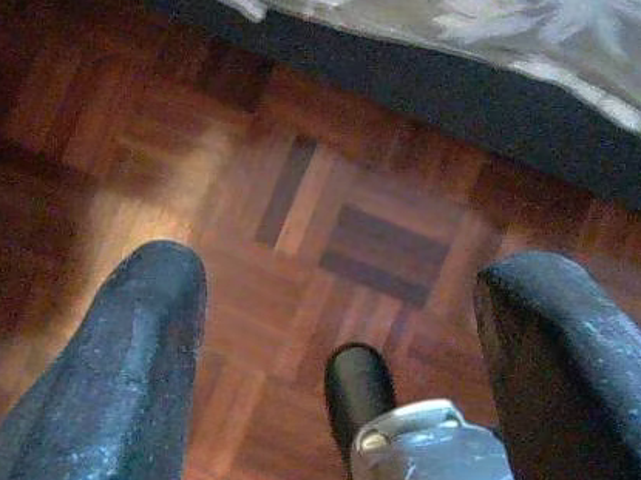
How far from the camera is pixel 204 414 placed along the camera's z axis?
65.3 cm

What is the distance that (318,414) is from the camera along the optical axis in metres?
0.660

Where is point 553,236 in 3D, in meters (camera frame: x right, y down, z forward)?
(0.253, -0.003, 0.682)

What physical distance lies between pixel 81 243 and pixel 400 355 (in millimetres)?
364

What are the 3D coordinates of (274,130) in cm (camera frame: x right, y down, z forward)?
(-5.1, -11.8, 67.2)

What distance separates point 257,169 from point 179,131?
9.3 centimetres

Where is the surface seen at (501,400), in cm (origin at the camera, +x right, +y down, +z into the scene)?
(2.7, 2.4, 9.5)

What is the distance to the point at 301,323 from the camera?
665 mm

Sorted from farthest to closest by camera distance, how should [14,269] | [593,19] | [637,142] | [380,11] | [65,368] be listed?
[14,269], [637,142], [380,11], [593,19], [65,368]

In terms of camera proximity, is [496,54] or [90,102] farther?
[90,102]

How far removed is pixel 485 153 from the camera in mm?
684

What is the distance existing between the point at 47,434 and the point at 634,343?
0.205ft

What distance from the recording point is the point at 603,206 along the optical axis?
2.240ft

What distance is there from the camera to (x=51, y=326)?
64.5 cm

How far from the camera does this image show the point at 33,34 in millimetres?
661

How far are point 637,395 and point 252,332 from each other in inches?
24.12

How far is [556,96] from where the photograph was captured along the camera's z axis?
43.8 centimetres

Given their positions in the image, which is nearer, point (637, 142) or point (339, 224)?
point (637, 142)

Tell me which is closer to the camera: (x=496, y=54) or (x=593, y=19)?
(x=593, y=19)

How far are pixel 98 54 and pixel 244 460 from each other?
1.529 feet

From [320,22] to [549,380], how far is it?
1.313 feet

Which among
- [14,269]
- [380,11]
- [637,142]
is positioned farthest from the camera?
[14,269]

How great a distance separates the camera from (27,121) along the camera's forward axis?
0.657m
